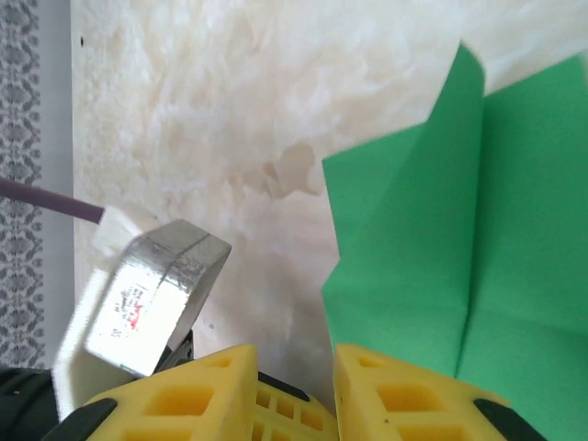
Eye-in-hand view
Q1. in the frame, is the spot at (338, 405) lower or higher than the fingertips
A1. lower

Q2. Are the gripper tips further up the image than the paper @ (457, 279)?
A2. no

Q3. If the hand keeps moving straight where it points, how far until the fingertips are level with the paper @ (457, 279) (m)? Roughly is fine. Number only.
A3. 0.03

